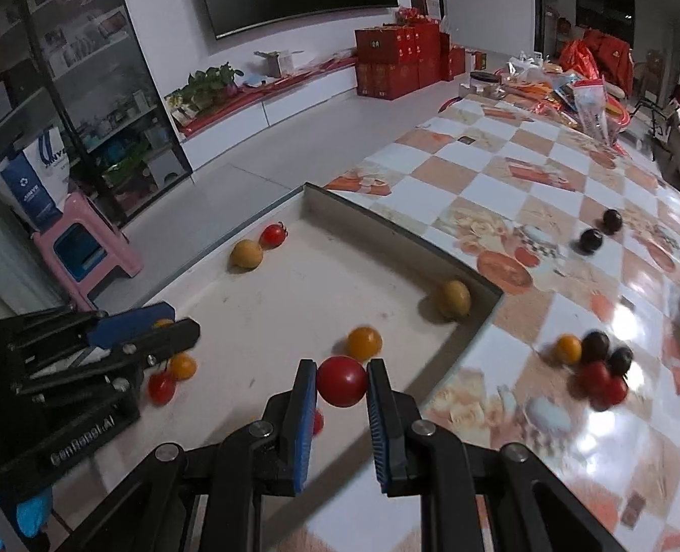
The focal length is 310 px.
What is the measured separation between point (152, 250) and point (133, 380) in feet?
4.533

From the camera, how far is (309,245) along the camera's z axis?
28.0 centimetres

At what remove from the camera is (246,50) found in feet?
5.128

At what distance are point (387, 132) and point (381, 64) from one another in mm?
726

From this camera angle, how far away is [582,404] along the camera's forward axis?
0.509ft

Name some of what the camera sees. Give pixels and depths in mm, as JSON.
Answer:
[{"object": "red cherry tomato", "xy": [341, 380], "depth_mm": 110}, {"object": "tablecloth", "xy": [523, 189], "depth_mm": 308}, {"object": "pink stool", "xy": [84, 250], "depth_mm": 1110}]

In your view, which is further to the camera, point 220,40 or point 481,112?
point 220,40

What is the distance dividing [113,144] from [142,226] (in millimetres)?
478

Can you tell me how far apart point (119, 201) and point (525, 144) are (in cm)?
170.7

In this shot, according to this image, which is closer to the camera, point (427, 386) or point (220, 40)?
point (427, 386)

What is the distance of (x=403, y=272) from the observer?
24.7 centimetres

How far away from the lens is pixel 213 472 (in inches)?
2.32

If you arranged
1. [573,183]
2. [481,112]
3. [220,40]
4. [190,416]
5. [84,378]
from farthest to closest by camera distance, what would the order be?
[220,40] > [481,112] > [573,183] > [190,416] > [84,378]

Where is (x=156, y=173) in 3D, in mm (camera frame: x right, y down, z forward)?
(-983, -563, 1396)

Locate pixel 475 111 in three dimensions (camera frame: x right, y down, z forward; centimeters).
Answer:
(24.0, -29.6, 45.9)

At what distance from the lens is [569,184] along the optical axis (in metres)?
0.309

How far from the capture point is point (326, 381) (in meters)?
0.111

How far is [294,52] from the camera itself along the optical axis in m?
1.738
